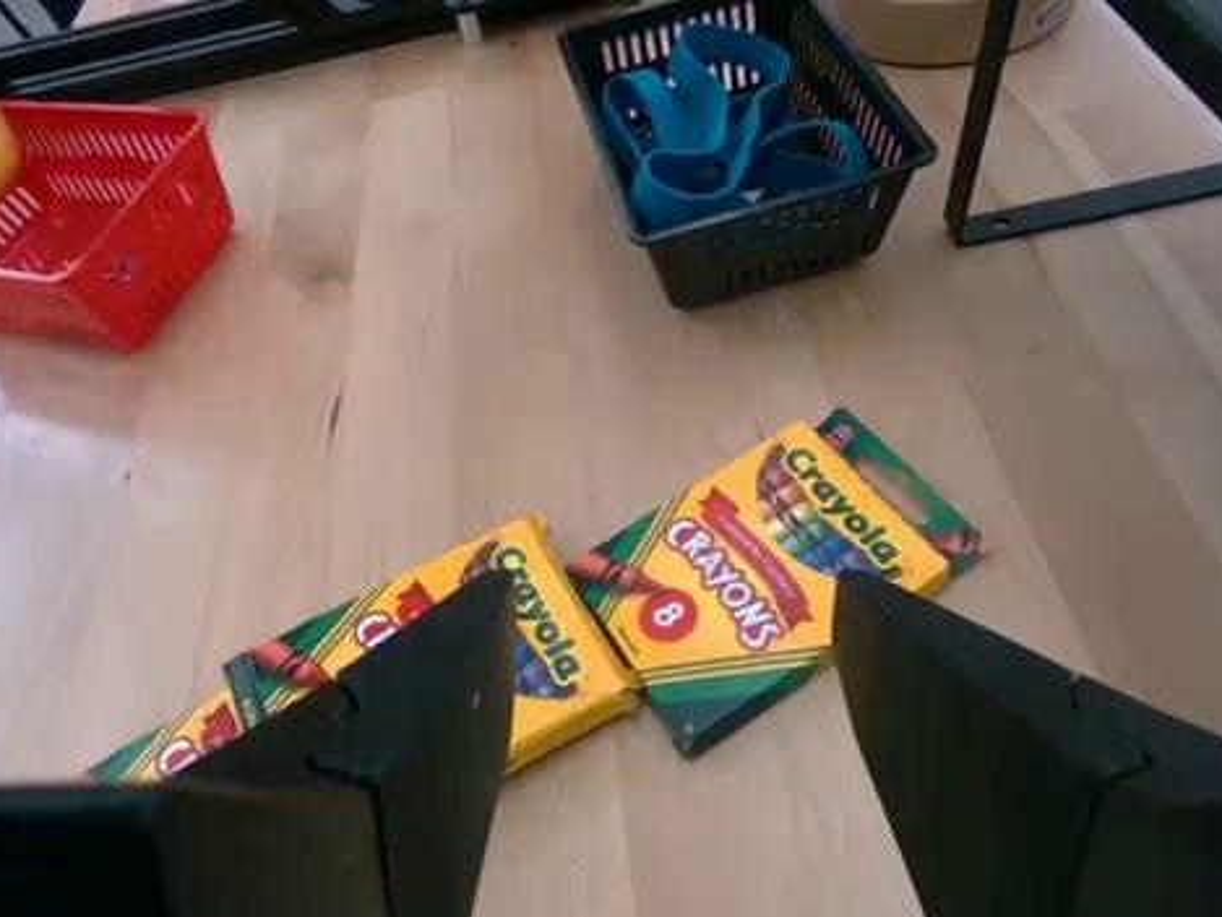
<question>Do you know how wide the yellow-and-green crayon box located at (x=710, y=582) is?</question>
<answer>95 mm</answer>
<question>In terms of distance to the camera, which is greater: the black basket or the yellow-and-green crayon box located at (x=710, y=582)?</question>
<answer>The black basket</answer>
